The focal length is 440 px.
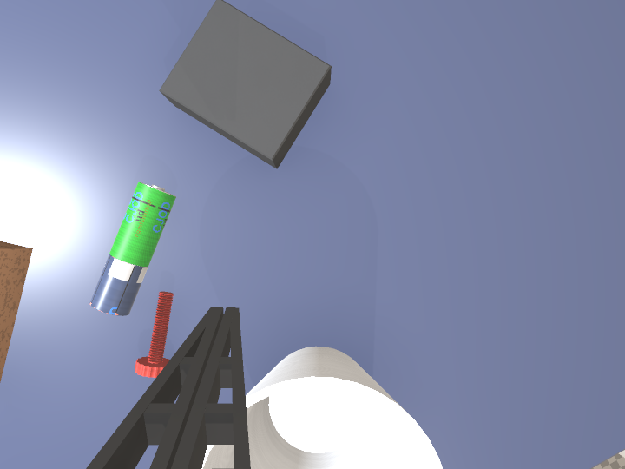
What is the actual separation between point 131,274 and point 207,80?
0.108 meters

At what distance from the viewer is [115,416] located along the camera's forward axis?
25.0cm

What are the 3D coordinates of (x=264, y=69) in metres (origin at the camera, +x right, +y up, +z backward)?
(-0.025, 0.084, -0.227)

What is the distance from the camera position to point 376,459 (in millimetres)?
211

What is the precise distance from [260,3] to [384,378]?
0.737ft

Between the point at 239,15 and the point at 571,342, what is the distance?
252mm

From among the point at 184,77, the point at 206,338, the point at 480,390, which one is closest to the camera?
the point at 206,338

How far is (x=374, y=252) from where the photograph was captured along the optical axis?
0.820ft

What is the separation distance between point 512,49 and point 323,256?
160mm

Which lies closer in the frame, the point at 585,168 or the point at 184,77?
the point at 184,77

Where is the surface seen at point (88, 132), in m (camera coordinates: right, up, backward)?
(-0.128, 0.058, -0.254)

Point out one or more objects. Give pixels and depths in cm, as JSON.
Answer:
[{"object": "battery", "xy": [132, 250], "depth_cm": 23.1}, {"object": "cup", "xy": [326, 419], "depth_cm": 24.4}, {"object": "bolt", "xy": [159, 340], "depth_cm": 23.8}, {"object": "box", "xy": [247, 82], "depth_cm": 22.7}]

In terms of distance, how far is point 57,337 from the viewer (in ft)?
0.824

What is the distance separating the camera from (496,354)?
0.248 metres

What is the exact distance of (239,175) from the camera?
0.252m

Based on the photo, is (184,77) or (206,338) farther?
(184,77)

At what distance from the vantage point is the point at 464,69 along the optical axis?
25.2 centimetres

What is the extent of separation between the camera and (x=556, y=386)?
0.247m
